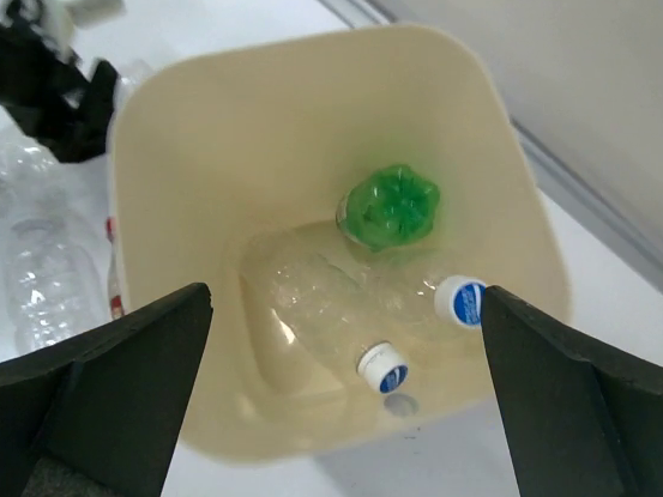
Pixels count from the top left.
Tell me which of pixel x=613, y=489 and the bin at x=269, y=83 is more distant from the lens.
The bin at x=269, y=83 is more distant.
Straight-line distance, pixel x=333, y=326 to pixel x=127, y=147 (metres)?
Around 0.256 meters.
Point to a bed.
I don't see the bed anywhere in the frame.
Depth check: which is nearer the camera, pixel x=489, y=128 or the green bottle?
That would be pixel x=489, y=128.
